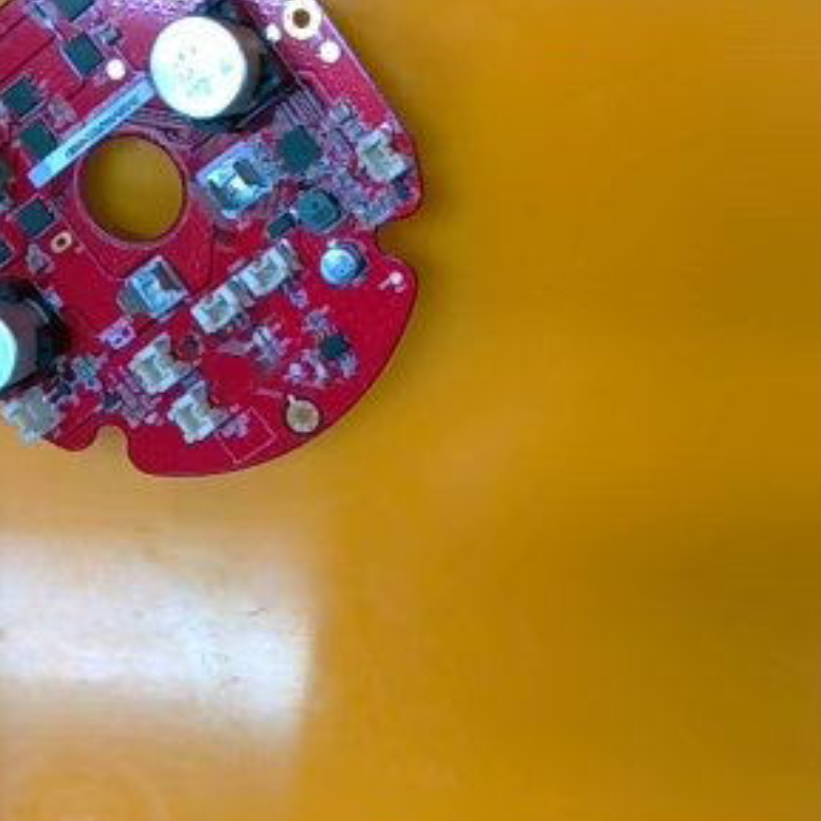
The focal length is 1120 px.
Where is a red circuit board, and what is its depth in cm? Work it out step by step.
Position in the image: (291, 365)
Opposite edges: (43, 299), (367, 80)
Apparent span = √((367 − 43)² + (299 − 80)²) = 391 px
Real span ≈ 7.2 cm
Depth = focal length × real span ÷ apparent span = 1120 × 7.2 ÷ 391 = 20.6 cm
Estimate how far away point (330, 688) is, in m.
0.250
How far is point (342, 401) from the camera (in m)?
0.205
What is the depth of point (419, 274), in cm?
21.1
